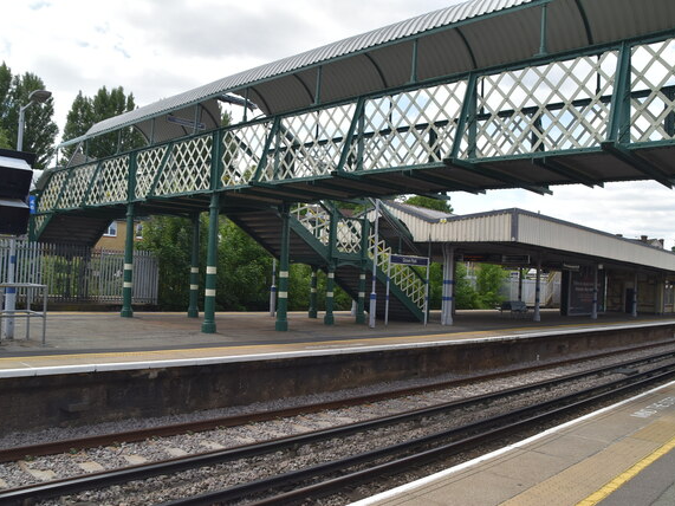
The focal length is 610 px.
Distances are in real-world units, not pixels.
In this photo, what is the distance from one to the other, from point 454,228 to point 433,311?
10224mm

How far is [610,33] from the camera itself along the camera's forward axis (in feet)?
35.3

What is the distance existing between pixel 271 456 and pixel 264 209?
10.8 meters

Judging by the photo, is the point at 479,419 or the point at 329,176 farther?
the point at 329,176

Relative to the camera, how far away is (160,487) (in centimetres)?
646

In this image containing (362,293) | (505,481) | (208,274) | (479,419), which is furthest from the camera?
(362,293)

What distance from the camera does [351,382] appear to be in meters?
12.9

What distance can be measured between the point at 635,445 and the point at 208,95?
1323cm

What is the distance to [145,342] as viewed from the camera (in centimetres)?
1303

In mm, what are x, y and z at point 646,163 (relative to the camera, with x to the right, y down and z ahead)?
(5068, -1466, 9920)

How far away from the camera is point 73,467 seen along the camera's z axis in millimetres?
7042

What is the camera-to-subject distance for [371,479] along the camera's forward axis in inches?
265

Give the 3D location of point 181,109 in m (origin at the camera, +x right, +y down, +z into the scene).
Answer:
(-4.56, -4.20, 17.95)

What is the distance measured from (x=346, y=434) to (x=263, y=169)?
774 centimetres

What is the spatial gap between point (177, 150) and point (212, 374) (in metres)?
8.86

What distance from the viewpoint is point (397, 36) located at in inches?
479

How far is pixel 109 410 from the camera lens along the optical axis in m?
9.33

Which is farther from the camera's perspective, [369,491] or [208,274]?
[208,274]

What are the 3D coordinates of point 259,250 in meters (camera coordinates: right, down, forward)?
(-3.55, -0.13, 27.93)

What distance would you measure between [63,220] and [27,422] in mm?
17706

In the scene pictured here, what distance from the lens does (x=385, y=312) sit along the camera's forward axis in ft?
69.7

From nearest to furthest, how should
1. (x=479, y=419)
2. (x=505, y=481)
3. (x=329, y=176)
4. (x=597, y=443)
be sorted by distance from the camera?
(x=505, y=481) → (x=597, y=443) → (x=479, y=419) → (x=329, y=176)

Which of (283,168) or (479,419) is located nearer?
(479,419)
